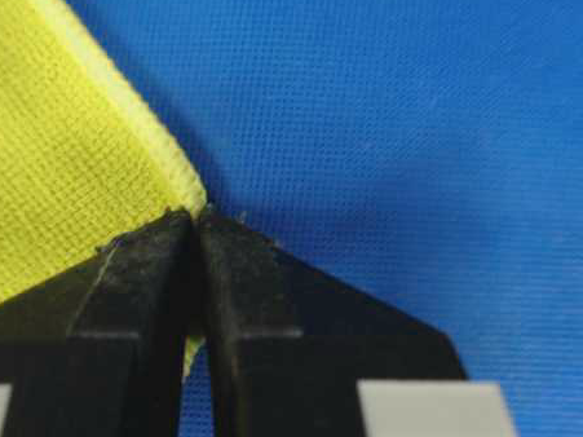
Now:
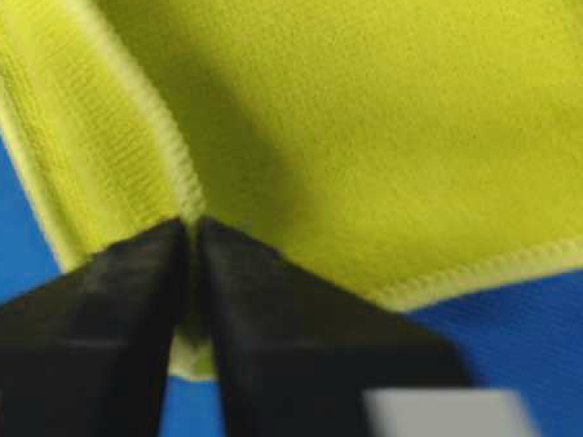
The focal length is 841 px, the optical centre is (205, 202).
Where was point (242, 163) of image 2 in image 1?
out of view
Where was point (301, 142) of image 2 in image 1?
out of view
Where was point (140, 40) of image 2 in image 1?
out of view
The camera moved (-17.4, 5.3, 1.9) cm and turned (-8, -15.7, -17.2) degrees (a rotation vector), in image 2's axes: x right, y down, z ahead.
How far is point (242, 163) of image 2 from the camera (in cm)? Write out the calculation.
Match in image 1: out of view, so can't triangulate
Depth by eye ≈ 18.8 cm
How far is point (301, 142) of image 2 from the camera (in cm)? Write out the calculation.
Match in image 1: out of view, so can't triangulate
Depth by eye ≈ 18.8 cm
